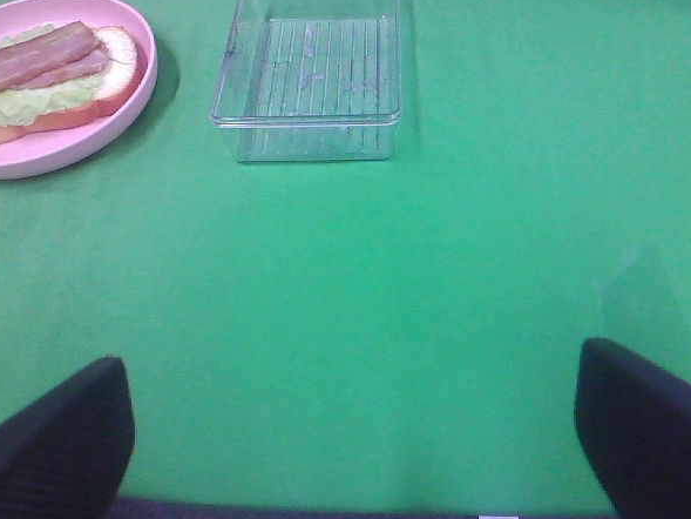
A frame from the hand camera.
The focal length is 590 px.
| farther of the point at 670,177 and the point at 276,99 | The point at 276,99. |
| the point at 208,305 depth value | 37.6 centimeters. |
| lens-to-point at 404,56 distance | 49.3 centimeters. |
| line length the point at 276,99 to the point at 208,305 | 18.9 centimeters. |
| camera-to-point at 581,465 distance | 31.2 centimeters. |
